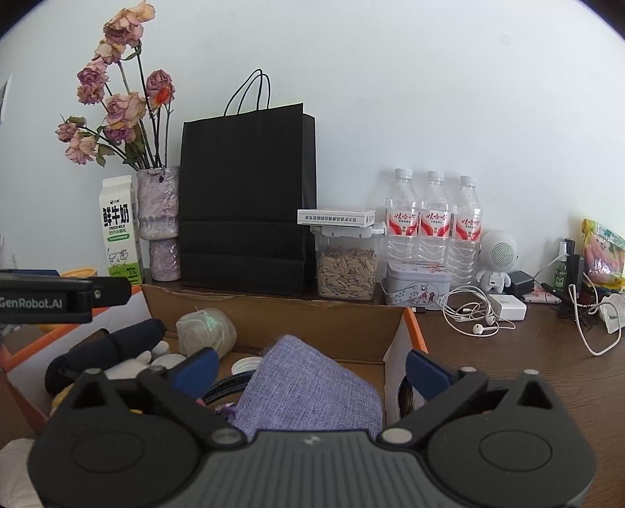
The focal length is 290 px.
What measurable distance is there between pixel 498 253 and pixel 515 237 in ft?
0.332

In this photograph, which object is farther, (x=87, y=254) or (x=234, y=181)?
(x=87, y=254)

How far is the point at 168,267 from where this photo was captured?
1.851 ft

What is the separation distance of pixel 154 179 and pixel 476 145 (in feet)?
2.112

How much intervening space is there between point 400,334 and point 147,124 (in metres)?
0.671

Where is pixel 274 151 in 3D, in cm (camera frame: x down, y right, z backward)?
(-21.7, -6.5, -44.5)

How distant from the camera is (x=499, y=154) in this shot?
46.0 centimetres

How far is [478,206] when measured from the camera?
18.34 inches

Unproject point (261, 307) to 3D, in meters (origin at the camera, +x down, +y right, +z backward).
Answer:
(0.027, -0.055, -0.308)

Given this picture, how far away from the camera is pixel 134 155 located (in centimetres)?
48.7

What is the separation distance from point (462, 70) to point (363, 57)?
0.209 meters

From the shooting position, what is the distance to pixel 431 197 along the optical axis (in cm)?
49.1

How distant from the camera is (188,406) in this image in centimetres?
6.6

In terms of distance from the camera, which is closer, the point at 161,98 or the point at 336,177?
the point at 161,98

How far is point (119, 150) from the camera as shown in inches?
19.17

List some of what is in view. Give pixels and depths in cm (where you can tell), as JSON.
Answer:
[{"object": "table", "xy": [508, 364], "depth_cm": 29.0}, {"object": "purple fabric pouch", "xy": [313, 387]}]

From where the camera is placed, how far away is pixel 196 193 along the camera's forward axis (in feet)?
1.636

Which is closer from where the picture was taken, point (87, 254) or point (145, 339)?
point (145, 339)
